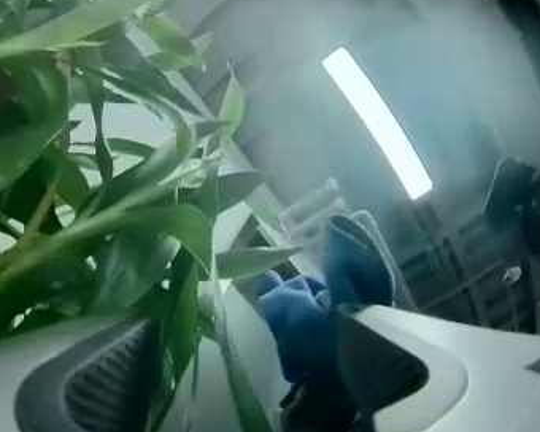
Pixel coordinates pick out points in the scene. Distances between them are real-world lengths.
Calculate the distance from pixel (448, 73) to pixel (280, 253). A rough figure will do. -> That's roughly 2.2 meters.
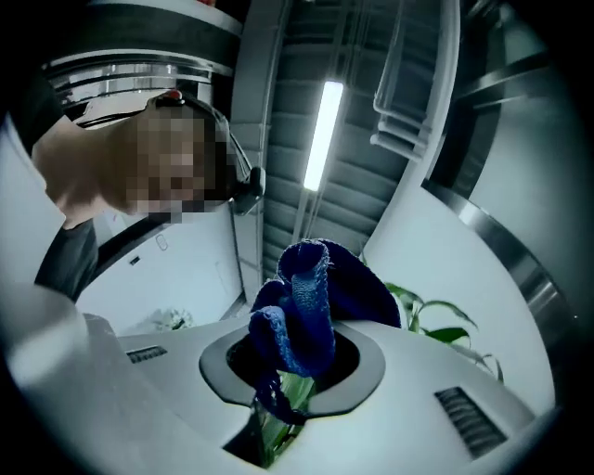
Calculate the distance from pixel (279, 245) to pixel (326, 186). A rough figure will do. -> That's roughly 1.6 meters.
